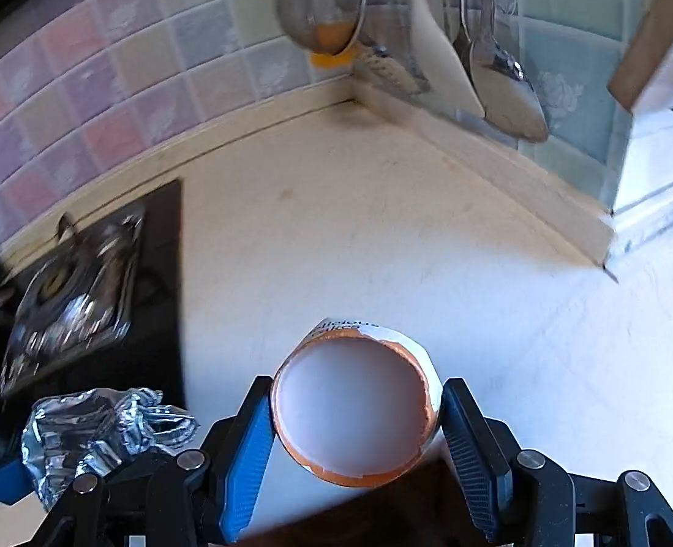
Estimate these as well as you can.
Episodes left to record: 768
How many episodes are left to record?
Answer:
There are 768 episodes left to record.
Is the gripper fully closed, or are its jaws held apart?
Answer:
Its jaws are held apart.
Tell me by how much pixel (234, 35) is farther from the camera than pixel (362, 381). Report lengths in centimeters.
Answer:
42.2 cm
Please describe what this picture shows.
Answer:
A gripper with blue and black jaws holds a round, hollow object with an orange-brown rim above a pale kitchen counter, with a stove and crumpled foil to the left and utensils hanging against a tiled wall.
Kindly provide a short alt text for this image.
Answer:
A gripper holds a hollow, round object over a pale kitchen counter beside a stove.
